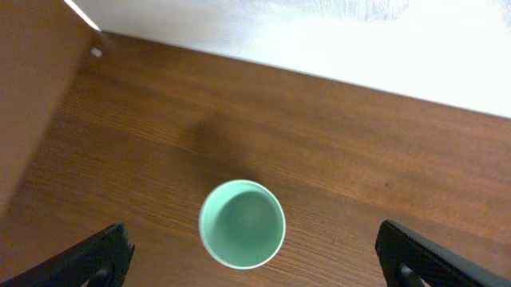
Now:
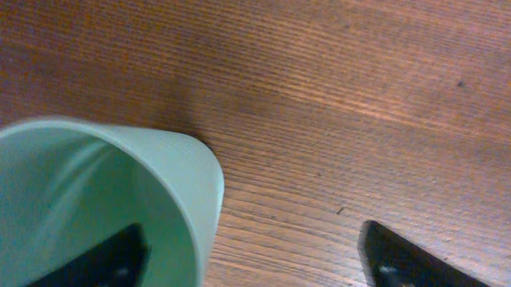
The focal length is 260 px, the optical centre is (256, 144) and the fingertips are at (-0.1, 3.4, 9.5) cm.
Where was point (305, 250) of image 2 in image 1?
[315, 263]
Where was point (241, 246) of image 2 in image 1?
[281, 259]
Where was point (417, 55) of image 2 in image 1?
[366, 170]
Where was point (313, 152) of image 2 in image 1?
[319, 211]
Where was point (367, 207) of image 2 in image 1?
[347, 242]
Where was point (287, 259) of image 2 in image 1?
[305, 268]
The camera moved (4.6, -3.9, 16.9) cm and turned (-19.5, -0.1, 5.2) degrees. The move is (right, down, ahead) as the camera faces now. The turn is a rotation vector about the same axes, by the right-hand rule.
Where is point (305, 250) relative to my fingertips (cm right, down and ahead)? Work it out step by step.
Match in image 1: (315, 263)
Lens distortion: small
With the camera's turn undone = (315, 263) rotated by (19.5, 0.1, -5.2) degrees = (316, 162)
Disparity in y = 162 - 250 = -88 px
Pixels from centre = 162 - 144 = 18 px
Depth = (focal length × move down - pixels from centre × move ahead) / disparity = (260 × (-3.9) - 18 × 16.9) / (-88) = (-1014 - 304.2) / (-88) = -1318.2 / (-88) = 15.0 cm
Right of the camera = (x - centre x) × depth / focal length = (305 - 256) × 15.0 / 260 = 2.8 cm
Down from the camera = (y - centre y) × depth / focal length = (250 - 144) × 15.0 / 260 = 6.1 cm
Offset = (right, down, depth) - fingertips = (2.8, 6.1, 15.0) - (-0.1, 3.4, 9.5) = (2.9, 2.7, 5.5) cm
Would closing now pinch that exact spot? no
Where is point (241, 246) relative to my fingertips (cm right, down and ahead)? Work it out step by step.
Match in image 1: (281, 259)
Lens distortion: small
With the camera's turn undone = (281, 259) rotated by (19.5, 0.1, -5.2) degrees = (285, 161)
Disparity in y = 161 - 246 = -85 px
Pixels from centre = 161 - 144 = 17 px
Depth = (focal length × move down - pixels from centre × move ahead) / disparity = (260 × (-3.9) - 17 × 16.9) / (-85) = (-1014 - 287.3) / (-85) = -1301.3 / (-85) = 15.3 cm
Right of the camera = (x - centre x) × depth / focal length = (241 - 256) × 15.3 / 260 = -0.9 cm
Down from the camera = (y - centre y) × depth / focal length = (246 - 144) × 15.3 / 260 = 6.0 cm
Offset = (right, down, depth) - fingertips = (-0.9, 6.0, 15.3) - (-0.1, 3.4, 9.5) = (-0.8, 2.6, 5.8) cm
Would closing now pinch that exact spot? no
